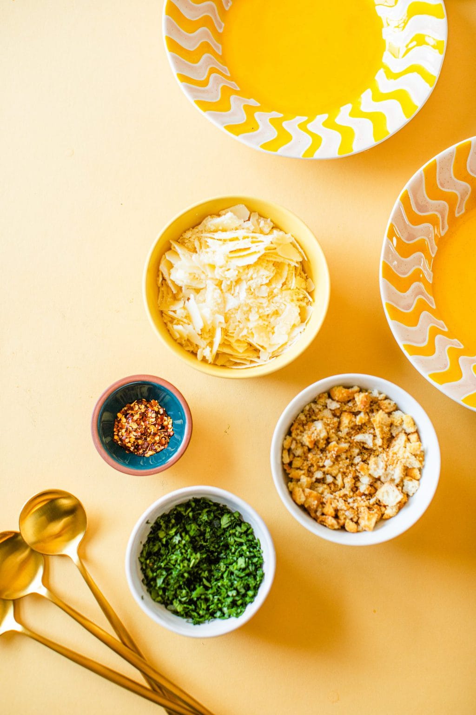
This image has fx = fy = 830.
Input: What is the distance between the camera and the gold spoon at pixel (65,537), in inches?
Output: 23.3
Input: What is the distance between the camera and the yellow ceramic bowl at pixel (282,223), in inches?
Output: 22.9
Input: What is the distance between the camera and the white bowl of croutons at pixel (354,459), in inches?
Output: 22.5
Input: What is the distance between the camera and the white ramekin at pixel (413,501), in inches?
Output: 21.9
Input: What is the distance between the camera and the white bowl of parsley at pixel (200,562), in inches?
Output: 22.4
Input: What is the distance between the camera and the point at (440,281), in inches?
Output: 23.6
